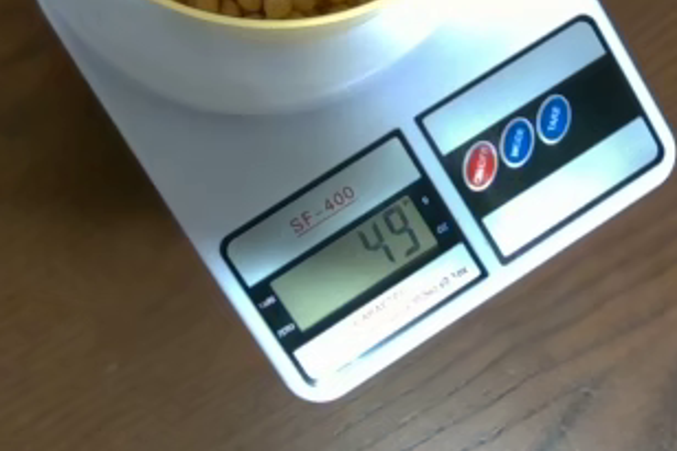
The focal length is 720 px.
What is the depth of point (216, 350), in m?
0.240
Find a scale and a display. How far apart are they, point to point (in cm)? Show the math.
Scale: pixel (370, 207), depth ~ 22.5 cm
Display: pixel (354, 262), depth ~ 22.5 cm
Gap across the image ~ 1.8 cm
Depth gap = 22.5 - 22.5 = 0.0 cm
Total distance = sqrt(gap across the image**2 + depth gap**2) = sqrt(1.8**2 + 0.0**2) = 1.8 cm
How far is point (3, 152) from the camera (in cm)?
23.7
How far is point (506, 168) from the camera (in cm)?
23.1
